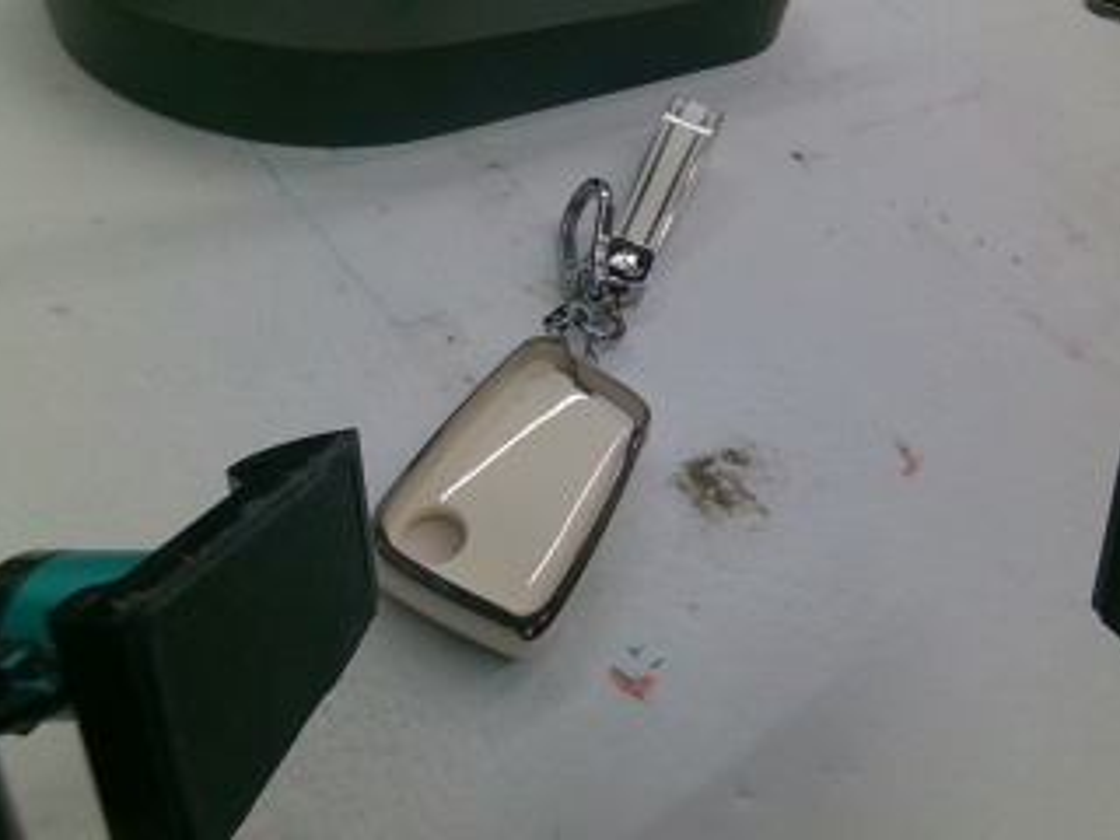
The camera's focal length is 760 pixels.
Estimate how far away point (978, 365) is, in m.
0.235
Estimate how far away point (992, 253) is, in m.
0.277
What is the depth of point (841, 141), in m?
0.303
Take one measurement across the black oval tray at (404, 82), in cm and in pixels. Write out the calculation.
Actual size ≈ 20.5 cm
Edges: (85, 73), (698, 73)
Size in pixels = 698 - 85 = 613 px
